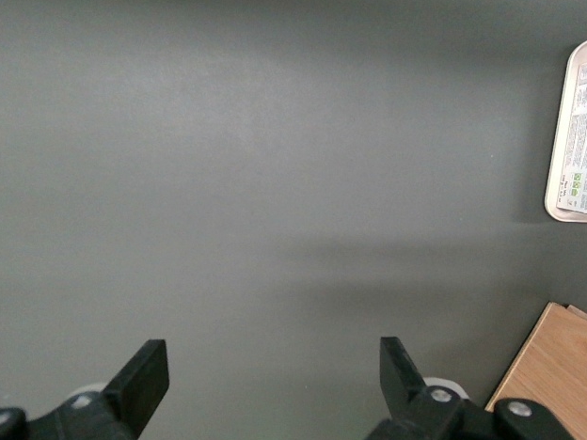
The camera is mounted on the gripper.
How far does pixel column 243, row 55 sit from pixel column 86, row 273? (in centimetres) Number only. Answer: 42.0
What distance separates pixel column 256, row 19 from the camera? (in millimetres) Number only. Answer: 517
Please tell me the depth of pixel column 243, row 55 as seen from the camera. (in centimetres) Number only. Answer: 52.6
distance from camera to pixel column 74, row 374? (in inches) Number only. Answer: 24.8
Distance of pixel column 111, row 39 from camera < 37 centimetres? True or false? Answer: False.
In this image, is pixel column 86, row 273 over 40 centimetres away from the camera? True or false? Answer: True.
